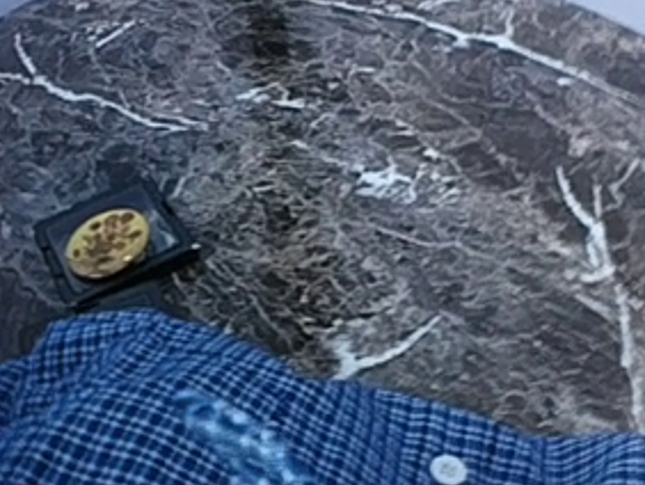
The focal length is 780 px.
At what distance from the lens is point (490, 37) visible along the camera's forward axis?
0.51 m

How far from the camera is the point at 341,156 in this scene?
1.400 ft

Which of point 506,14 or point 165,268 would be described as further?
point 506,14

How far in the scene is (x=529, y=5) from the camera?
537mm

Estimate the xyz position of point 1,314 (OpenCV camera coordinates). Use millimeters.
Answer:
(-159, 33, 365)

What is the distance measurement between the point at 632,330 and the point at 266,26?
0.33 m

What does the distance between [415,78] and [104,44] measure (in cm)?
23.0

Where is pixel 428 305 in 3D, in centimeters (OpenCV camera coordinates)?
(4.7, 2.8, 34.7)

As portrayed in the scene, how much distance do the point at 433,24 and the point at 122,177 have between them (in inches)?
9.31

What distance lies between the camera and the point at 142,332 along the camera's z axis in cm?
27.7

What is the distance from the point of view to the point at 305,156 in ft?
1.40

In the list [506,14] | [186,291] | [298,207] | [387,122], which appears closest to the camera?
[186,291]

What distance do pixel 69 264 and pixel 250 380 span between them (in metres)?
0.15

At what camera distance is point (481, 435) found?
0.890 feet

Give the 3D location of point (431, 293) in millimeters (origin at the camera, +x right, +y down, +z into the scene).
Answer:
(49, 23, 351)

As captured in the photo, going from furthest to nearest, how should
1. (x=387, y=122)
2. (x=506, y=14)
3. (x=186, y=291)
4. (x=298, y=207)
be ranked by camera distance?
(x=506, y=14)
(x=387, y=122)
(x=298, y=207)
(x=186, y=291)

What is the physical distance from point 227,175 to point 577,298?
0.637 ft

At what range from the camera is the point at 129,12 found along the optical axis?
57.9 centimetres

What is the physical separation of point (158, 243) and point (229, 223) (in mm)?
39

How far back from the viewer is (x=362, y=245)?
1.236ft

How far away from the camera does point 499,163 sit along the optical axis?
0.41m

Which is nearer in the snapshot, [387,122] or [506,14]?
[387,122]
